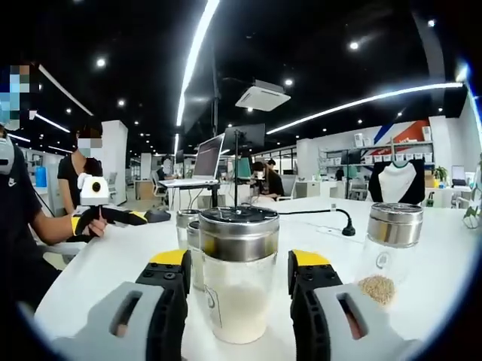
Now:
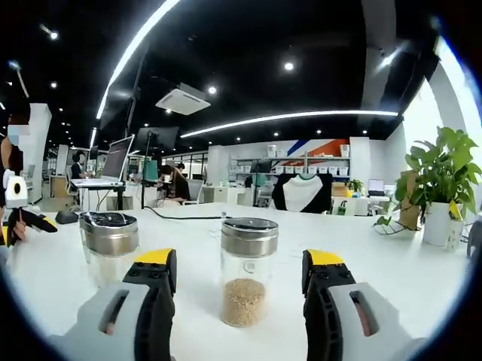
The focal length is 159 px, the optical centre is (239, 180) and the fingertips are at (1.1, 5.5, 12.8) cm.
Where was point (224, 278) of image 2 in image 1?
[357, 276]
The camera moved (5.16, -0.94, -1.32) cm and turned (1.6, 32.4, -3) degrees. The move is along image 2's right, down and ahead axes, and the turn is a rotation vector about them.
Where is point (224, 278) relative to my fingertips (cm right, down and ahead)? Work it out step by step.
Match in image 1: (357, 276)
Lens distortion: too large to triangulate
Depth ~ 13.3 cm
Right of the camera ~ -1.4 cm
Down from the camera ~ 9.6 cm
Offset = (right, down, depth) - fingertips = (-1.4, 9.6, 13.3) - (1.1, 5.5, 12.8) = (-2.5, 4.1, 0.5) cm
Is that point where the fingertips would close? no
